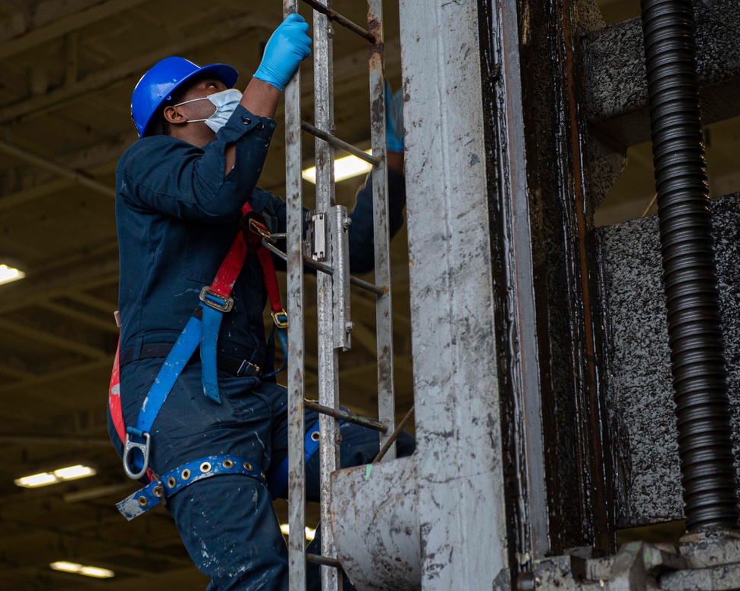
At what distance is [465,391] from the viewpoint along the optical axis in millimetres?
2630

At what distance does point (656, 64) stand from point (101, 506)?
1835 centimetres

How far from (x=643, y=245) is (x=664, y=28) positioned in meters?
0.55

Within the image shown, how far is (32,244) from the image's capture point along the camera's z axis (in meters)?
12.8

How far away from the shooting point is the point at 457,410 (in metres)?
2.63

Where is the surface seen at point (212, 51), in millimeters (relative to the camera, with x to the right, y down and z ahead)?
(-1391, -2155, 10104)

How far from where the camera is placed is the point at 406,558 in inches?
106

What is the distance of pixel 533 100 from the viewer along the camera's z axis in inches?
114

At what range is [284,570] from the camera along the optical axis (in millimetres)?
3190

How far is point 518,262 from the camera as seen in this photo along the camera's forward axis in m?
2.69

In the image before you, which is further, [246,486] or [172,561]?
[172,561]

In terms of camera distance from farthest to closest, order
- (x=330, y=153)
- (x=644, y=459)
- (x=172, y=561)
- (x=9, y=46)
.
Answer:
1. (x=172, y=561)
2. (x=9, y=46)
3. (x=330, y=153)
4. (x=644, y=459)

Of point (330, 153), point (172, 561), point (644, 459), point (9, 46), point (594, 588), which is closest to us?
point (594, 588)

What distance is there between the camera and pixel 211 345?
3517 mm

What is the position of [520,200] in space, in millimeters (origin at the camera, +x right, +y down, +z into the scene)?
(363, -229, 2756)

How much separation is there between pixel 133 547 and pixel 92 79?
12.8 meters

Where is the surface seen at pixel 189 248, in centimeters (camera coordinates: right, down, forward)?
(-58, -15, 369)

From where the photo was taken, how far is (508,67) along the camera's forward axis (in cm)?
286

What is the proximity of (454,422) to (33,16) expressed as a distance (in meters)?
8.18

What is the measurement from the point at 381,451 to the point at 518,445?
696 millimetres

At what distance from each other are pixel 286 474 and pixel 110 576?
20.1 m

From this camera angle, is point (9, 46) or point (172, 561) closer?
point (9, 46)
